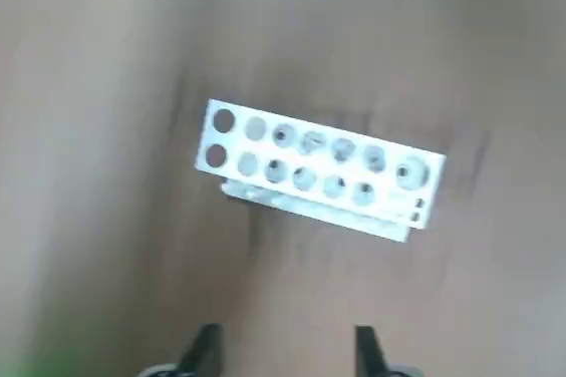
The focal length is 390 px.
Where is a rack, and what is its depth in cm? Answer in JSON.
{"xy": [320, 167], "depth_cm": 36.0}
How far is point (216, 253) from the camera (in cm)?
47.8
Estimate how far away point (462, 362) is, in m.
0.446
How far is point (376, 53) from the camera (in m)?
0.431
